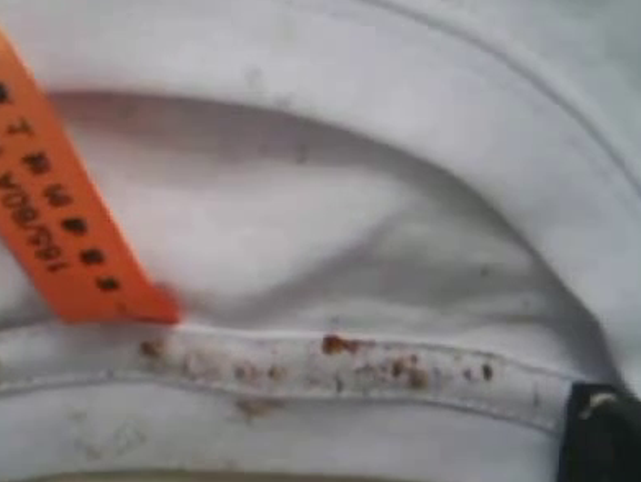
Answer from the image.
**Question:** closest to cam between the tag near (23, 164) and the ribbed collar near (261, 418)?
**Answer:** tag

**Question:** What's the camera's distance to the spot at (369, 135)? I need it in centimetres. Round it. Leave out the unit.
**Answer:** 11

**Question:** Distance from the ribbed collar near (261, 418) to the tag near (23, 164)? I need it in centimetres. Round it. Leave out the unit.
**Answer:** 5

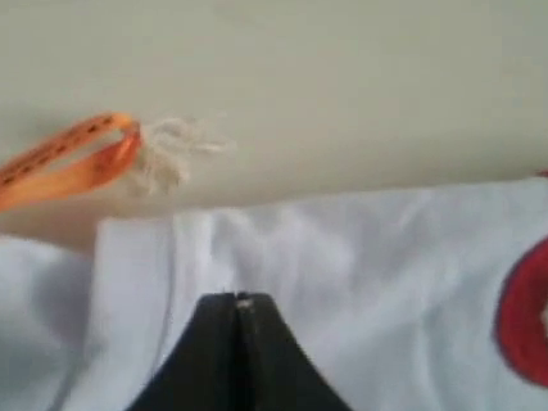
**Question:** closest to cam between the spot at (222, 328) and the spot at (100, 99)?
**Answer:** spot at (222, 328)

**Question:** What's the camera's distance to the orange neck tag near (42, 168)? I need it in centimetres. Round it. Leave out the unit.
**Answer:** 17

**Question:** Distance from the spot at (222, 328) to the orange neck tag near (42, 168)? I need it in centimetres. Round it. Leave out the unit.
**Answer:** 9

